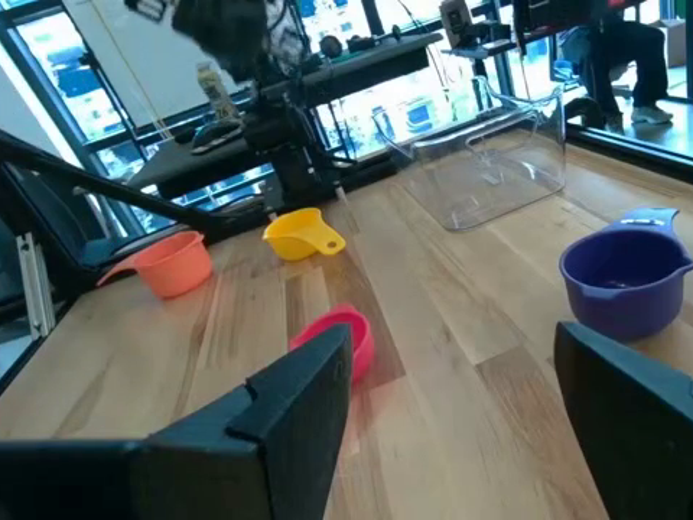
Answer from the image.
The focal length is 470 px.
Let's figure out how wide the dark purple-blue measuring cup is. In m, please.
=> 0.074 m
Tell me the distance between the camera and the dark purple-blue measuring cup. In m, please.
=> 0.334 m
